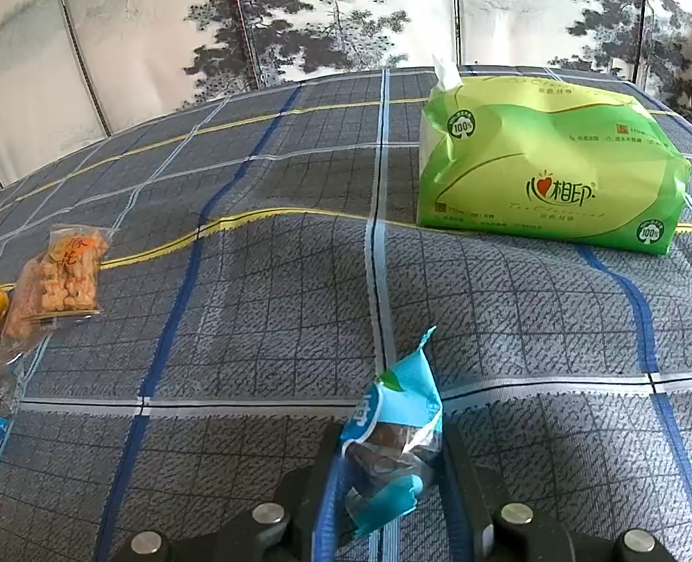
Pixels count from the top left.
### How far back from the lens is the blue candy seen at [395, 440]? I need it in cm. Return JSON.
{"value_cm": 9.5}

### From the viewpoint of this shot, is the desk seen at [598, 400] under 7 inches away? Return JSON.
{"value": true}

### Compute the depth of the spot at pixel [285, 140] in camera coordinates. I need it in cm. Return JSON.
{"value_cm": 32.7}

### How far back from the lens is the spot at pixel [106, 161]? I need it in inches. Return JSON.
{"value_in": 16.9}

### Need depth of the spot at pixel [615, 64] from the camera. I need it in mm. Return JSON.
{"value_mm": 787}

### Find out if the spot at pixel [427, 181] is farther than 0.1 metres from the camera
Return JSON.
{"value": true}

